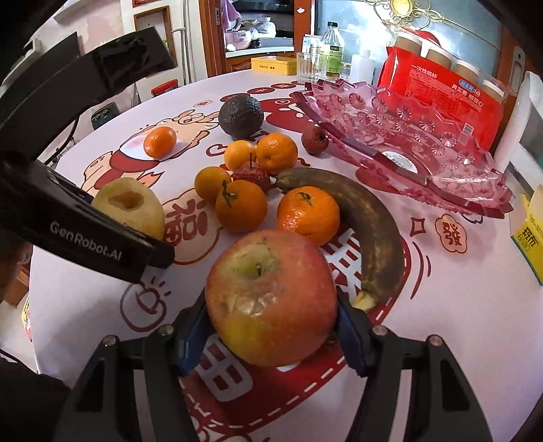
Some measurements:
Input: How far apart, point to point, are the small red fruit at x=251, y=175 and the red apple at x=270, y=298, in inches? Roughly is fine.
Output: 5 inches.
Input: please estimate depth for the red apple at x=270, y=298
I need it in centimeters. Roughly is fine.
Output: 8 centimeters.
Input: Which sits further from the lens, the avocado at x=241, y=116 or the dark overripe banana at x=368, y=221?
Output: The avocado.
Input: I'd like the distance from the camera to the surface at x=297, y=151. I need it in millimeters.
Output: 184 millimeters.
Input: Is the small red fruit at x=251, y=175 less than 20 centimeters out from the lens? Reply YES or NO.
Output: YES.
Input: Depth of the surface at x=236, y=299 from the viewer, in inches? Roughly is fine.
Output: 3 inches.
